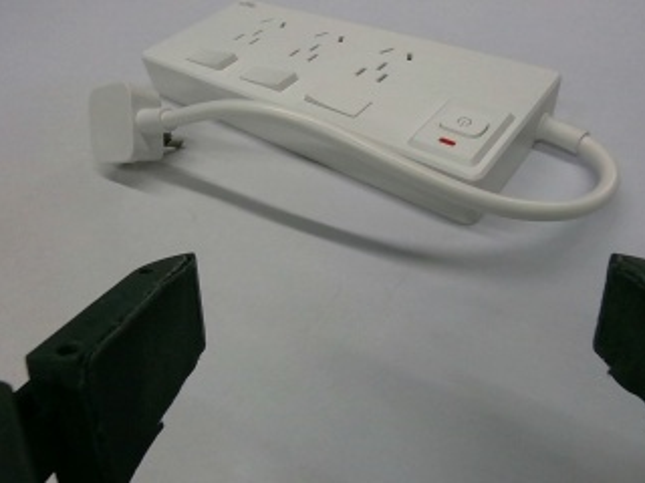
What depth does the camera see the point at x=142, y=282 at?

0.079 metres

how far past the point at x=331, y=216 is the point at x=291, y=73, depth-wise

0.030 metres

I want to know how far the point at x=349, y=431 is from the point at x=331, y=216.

0.088 metres

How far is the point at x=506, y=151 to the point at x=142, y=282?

0.142 metres

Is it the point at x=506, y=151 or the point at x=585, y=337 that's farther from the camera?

the point at x=506, y=151

